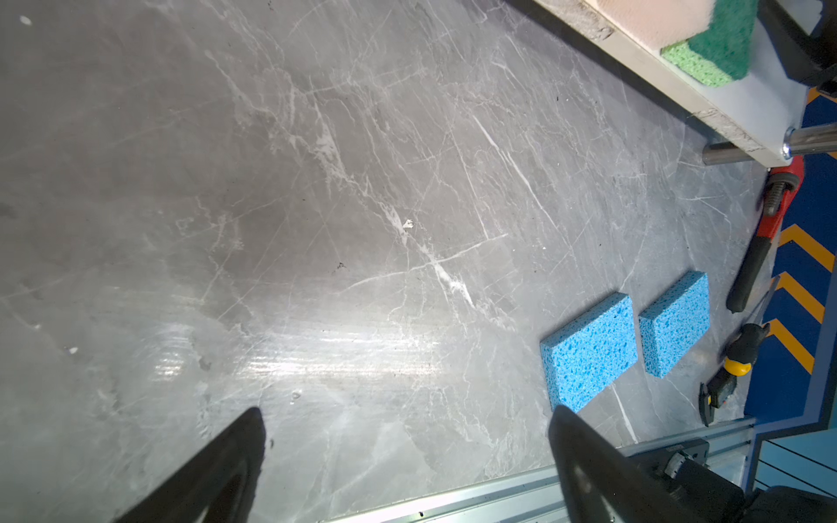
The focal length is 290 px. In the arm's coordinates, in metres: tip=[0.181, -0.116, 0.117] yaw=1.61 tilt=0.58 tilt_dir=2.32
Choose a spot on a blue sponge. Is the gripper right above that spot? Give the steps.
Blue sponge: at (588, 353)
Spot straight below the gripper: (337, 326)
Error right in the image ≈ 0.234 m
Error up in the image ≈ -0.055 m
Image right, in the arm's axes = (cos(yaw), sin(yaw)) = (cos(1.61), sin(1.61)) = (-0.039, 0.999)
Image up, in the arm's axes = (-sin(yaw), cos(yaw)) = (-0.999, -0.039)
Move = error right × image right + error up × image up = 0.234 × (-0.039, 0.999) + (-0.055) × (-0.999, -0.039) = (0.046, 0.236) m
Target = tip + move = (0.181, -0.116) + (0.046, 0.236) = (0.227, 0.120) m
Length of the move = √(0.046² + 0.236²) = 0.240 m
Lined up (within 0.02 m)? 0.240 ≥ 0.02, so no
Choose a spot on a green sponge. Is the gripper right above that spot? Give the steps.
Green sponge: at (713, 55)
Spot straight below the gripper: (337, 326)
Error right in the image ≈ 0.244 m
Error up in the image ≈ 0.168 m
Image right, in the arm's axes = (cos(yaw), sin(yaw)) = (cos(1.61), sin(1.61)) = (-0.039, 0.999)
Image up, in the arm's axes = (-sin(yaw), cos(yaw)) = (-0.999, -0.039)
Move = error right × image right + error up × image up = 0.244 × (-0.039, 0.999) + 0.168 × (-0.999, -0.039) = (-0.177, 0.237) m
Target = tip + move = (0.181, -0.116) + (-0.177, 0.237) = (0.004, 0.121) m
Length of the move = √((-0.177)² + 0.237²) = 0.296 m
Lined up (within 0.02 m)? 0.296 ≥ 0.02, so no
